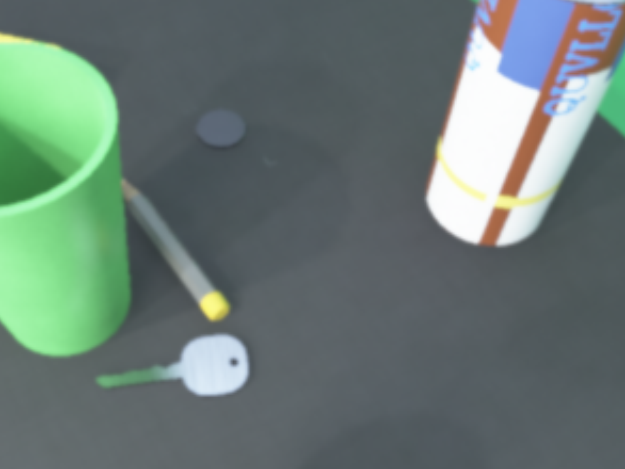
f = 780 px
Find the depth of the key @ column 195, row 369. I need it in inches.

About 11.8in.

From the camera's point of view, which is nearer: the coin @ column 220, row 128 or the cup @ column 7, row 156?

The closer one is the cup.

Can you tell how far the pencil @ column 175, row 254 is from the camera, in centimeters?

The pencil @ column 175, row 254 sits about 32.4cm away.

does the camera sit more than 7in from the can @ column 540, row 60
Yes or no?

yes

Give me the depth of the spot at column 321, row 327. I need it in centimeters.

Looks like 31.7cm.

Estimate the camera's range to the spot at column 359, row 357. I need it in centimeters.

Roughly 31.0cm from the viewpoint.

